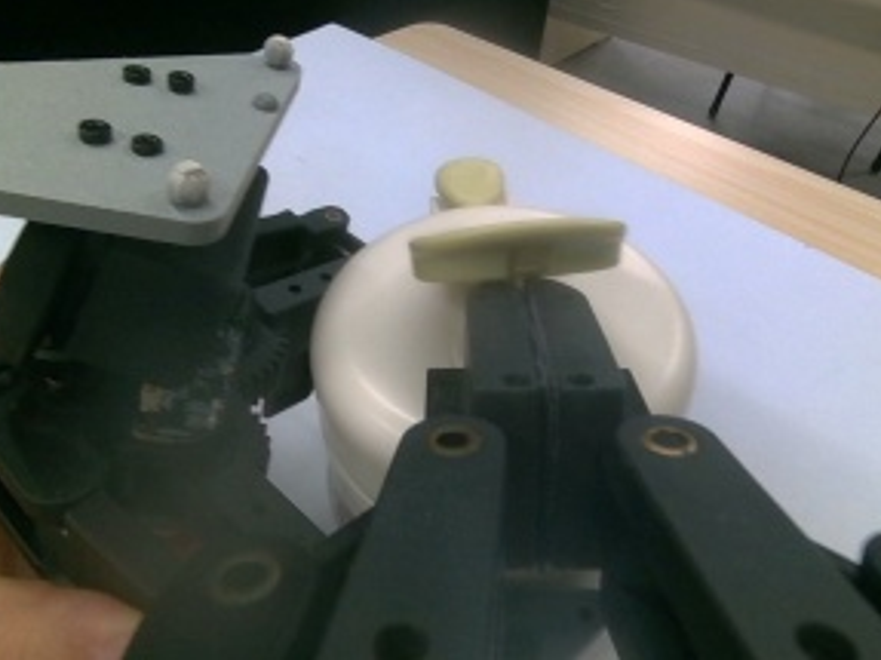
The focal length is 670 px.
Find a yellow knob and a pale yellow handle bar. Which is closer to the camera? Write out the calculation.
Yellow knob: pixel (471, 182), depth: about 17.5 cm
Pale yellow handle bar: pixel (517, 247), depth: about 10.2 cm
Depths: 10.2 < 17.5
Answer: pale yellow handle bar
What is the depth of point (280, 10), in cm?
83.9
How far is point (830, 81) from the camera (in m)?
1.271
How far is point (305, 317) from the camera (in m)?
0.168
